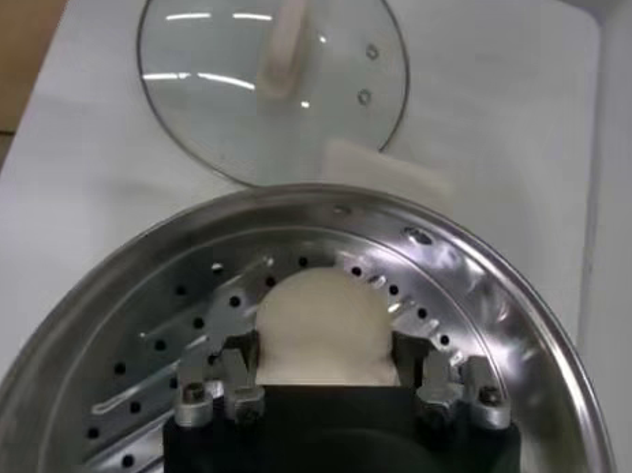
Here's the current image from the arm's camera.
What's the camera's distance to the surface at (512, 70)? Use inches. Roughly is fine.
21 inches
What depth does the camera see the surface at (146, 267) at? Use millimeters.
262 millimeters
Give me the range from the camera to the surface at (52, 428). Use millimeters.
218 millimeters
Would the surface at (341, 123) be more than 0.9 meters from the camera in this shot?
no
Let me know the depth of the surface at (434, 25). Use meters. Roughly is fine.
0.51 meters
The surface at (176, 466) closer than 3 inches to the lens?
no
